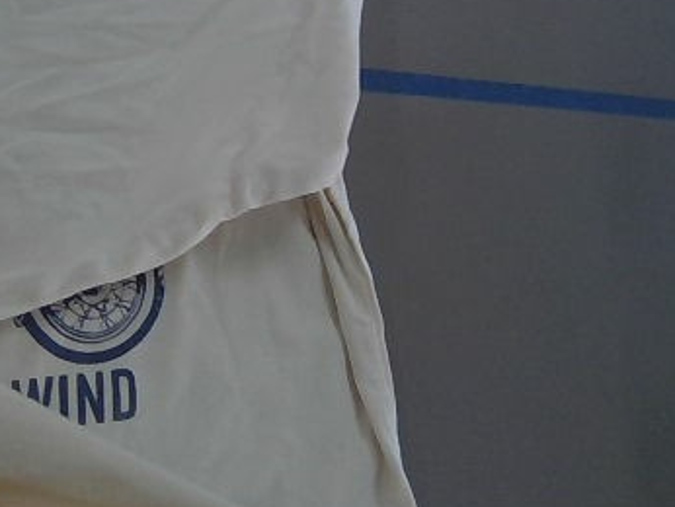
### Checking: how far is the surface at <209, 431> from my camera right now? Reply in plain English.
The distance from the camera to the surface at <209, 431> is 12.3 inches.

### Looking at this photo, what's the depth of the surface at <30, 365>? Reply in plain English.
The surface at <30, 365> is at a depth of 11.5 inches.

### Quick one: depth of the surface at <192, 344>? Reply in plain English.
From where the picture was taken, the surface at <192, 344> is about 12.5 inches away.

